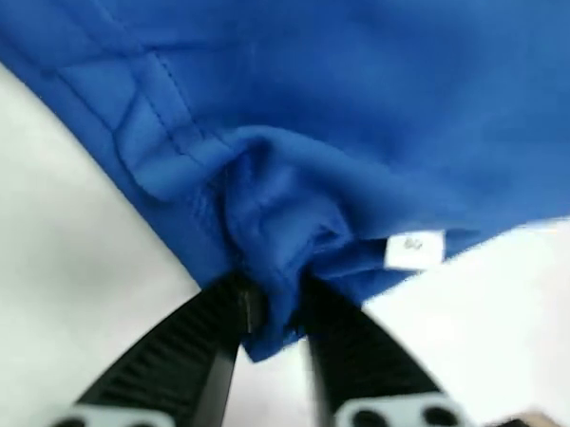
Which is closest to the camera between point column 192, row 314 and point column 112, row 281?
Point column 192, row 314
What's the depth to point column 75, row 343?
14.5 centimetres
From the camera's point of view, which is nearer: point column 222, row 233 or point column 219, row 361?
Point column 219, row 361
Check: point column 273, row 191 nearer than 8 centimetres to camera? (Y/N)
N
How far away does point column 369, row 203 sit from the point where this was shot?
12.5 centimetres
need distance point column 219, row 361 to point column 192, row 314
1.5 centimetres
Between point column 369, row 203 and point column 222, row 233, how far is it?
4.4 centimetres
